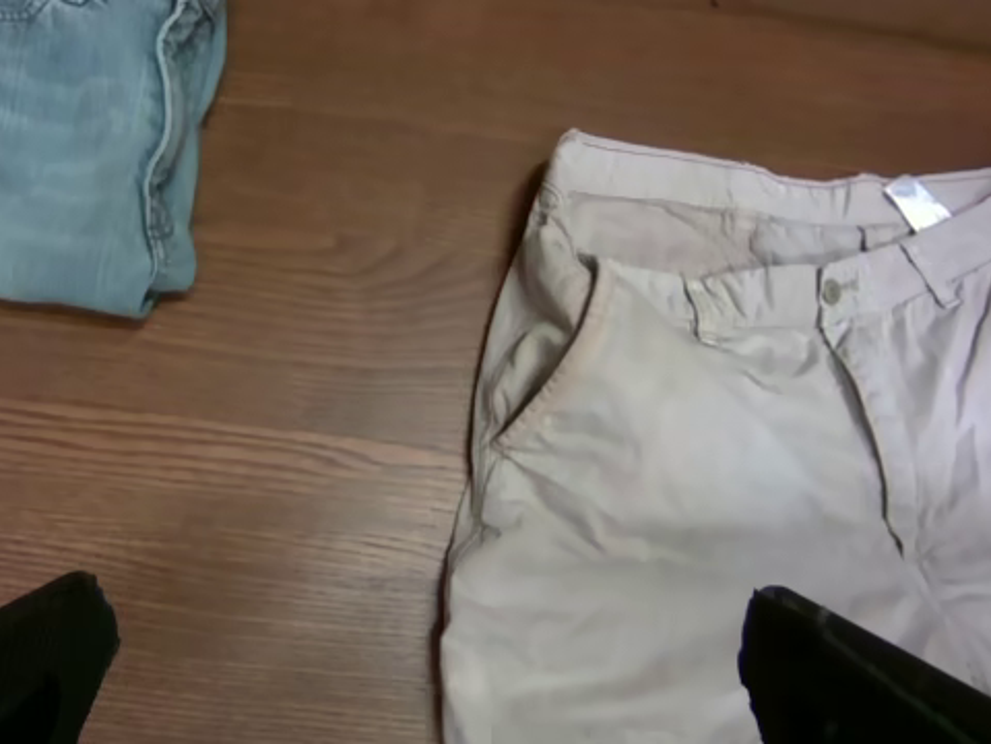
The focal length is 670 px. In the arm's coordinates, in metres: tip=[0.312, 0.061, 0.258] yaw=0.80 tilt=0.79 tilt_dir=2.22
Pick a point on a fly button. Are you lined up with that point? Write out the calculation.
Fly button: at (833, 294)
Going straight down, the gripper lands at: (343, 599)
Error right in the image ~ 0.303 m
Error up in the image ~ 0.189 m
Image right, in the arm's axes = (cos(yaw), sin(yaw)) = (cos(0.80), sin(0.80)) = (0.697, 0.717)
Image up, in the arm's axes = (-sin(yaw), cos(yaw)) = (-0.717, 0.697)
Move = error right * image right + error up * image up = 0.303 * (0.697, 0.717) + 0.189 * (-0.717, 0.697) = (0.076, 0.349) m
Target = tip + move = (0.312, 0.061) + (0.076, 0.349) = (0.388, 0.410) m
Length of the move = sqrt(0.076**2 + 0.349**2) = 0.357 m
Lined up (within 0.02 m)? 0.357 >= 0.02, so no
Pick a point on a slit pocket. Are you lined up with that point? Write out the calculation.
Slit pocket: at (539, 393)
Going straight down, the gripper lands at: (343, 599)
Error right in the image ~ 0.092 m
Error up in the image ~ 0.100 m
Image right, in the arm's axes = (cos(yaw), sin(yaw)) = (cos(0.80), sin(0.80)) = (0.697, 0.717)
Image up, in the arm's axes = (-sin(yaw), cos(yaw)) = (-0.717, 0.697)
Move = error right * image right + error up * image up = 0.092 * (0.697, 0.717) + 0.100 * (-0.717, 0.697) = (-0.008, 0.136) m
Target = tip + move = (0.312, 0.061) + (-0.008, 0.136) = (0.304, 0.197) m
Length of the move = sqrt((-0.008)**2 + 0.136**2) = 0.136 m
Lined up (within 0.02 m)? 0.136 >= 0.02, so no
